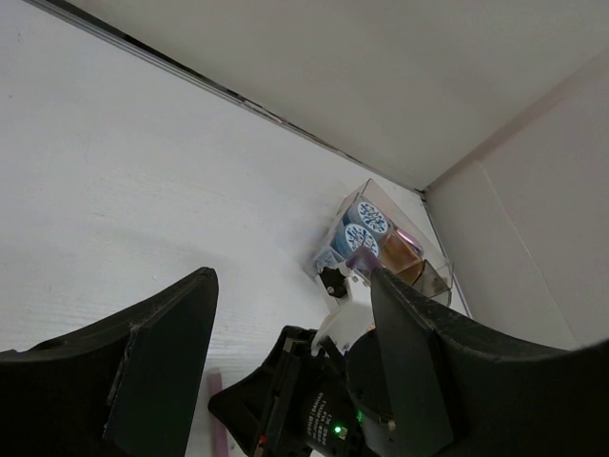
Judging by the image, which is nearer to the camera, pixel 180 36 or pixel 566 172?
pixel 180 36

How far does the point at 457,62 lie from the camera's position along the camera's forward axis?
0.679 metres

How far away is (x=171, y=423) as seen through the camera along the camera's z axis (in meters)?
0.099

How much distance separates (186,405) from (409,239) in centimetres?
59.5

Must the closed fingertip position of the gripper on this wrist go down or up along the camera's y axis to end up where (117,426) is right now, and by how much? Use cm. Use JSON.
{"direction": "down", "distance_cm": 2.1}

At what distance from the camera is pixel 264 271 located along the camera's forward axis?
464 mm

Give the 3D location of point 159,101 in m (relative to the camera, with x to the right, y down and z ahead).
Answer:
(-0.201, -0.180, 0.503)

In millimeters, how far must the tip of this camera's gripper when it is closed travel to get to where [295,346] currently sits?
123

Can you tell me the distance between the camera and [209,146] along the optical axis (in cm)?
52.3

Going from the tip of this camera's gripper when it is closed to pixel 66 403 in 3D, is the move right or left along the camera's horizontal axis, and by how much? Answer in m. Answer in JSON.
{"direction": "left", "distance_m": 0.032}

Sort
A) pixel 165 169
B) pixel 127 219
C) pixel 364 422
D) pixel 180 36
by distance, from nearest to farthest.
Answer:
pixel 364 422 → pixel 127 219 → pixel 165 169 → pixel 180 36

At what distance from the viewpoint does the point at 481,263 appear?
0.839 metres

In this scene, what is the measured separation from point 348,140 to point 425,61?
0.695ft

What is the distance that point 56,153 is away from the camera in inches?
14.33

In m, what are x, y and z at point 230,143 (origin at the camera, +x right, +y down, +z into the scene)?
(-0.114, -0.135, 0.555)

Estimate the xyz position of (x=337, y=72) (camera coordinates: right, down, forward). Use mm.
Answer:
(53, -285, 657)

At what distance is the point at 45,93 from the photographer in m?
0.391

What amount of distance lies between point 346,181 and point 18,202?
21.11 inches

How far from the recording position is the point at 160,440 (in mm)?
92

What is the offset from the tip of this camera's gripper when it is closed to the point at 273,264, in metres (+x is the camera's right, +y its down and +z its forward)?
(-0.037, 0.023, 0.332)

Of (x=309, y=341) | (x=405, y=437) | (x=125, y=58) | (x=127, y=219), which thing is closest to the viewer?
(x=405, y=437)

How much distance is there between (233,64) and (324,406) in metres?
0.553

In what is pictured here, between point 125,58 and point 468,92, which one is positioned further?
point 468,92

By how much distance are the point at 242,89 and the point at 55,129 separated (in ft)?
1.126

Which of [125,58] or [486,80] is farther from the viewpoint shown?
[486,80]

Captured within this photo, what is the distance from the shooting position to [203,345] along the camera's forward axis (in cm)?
12.8

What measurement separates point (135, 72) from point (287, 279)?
0.348m
